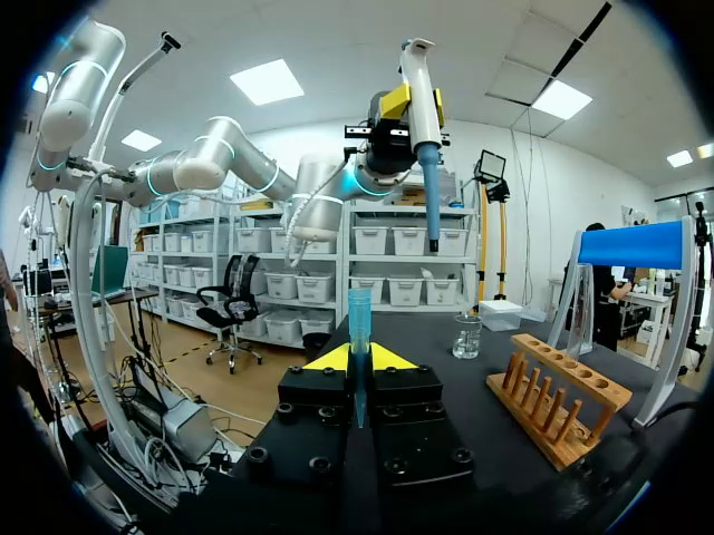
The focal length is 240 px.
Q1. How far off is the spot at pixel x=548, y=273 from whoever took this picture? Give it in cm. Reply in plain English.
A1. Seen from the camera, the spot at pixel x=548, y=273 lies at a depth of 219.5 centimetres.

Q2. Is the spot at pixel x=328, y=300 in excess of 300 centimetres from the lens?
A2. No

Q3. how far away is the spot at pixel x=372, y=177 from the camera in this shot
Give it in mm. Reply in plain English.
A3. The range from the camera to the spot at pixel x=372, y=177 is 368 millimetres.

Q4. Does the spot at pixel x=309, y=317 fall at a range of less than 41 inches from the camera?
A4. No

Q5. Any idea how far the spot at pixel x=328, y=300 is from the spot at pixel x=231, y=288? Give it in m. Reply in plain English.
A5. The straight-line distance between the spot at pixel x=328, y=300 and the spot at pixel x=231, y=288 is 0.938 metres.

